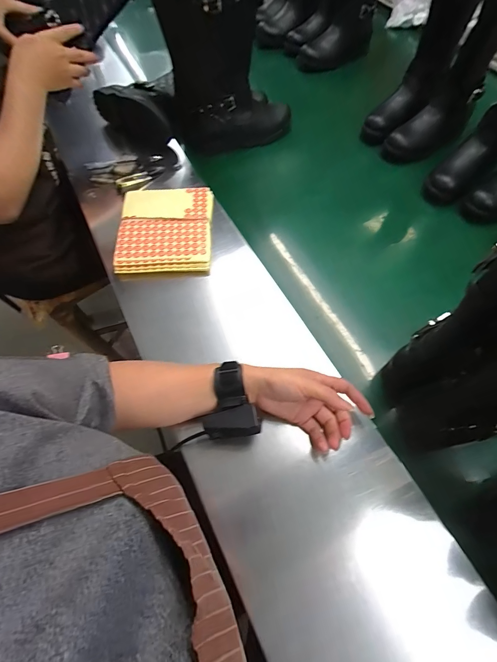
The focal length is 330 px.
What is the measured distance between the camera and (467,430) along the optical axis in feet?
1.199

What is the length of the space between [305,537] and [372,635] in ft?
0.677

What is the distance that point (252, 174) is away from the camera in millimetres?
832

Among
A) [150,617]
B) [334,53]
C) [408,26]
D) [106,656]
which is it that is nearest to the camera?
[106,656]

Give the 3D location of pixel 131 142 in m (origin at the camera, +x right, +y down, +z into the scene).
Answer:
(-0.283, -0.456, 0.787)

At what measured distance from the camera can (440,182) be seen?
63.2 centimetres

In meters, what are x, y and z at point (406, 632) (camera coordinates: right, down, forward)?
(0.276, 0.528, 0.568)

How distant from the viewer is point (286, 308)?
518mm

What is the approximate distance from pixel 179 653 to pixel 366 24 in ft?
4.232

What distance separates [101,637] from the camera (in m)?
0.174

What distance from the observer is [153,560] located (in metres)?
0.230

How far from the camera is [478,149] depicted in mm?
621

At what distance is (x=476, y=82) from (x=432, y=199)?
241mm

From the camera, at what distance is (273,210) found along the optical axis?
0.979 meters

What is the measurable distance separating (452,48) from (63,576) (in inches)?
38.42

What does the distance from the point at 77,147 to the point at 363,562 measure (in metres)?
1.195

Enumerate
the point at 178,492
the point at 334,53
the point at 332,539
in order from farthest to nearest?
the point at 334,53 > the point at 332,539 > the point at 178,492

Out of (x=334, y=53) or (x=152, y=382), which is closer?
(x=152, y=382)

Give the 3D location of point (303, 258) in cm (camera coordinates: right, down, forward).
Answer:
(20.0, -26.4, 119.1)

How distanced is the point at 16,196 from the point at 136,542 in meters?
0.578

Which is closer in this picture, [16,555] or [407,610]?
[16,555]

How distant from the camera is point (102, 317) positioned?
1.359 meters

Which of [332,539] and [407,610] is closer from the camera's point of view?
[407,610]
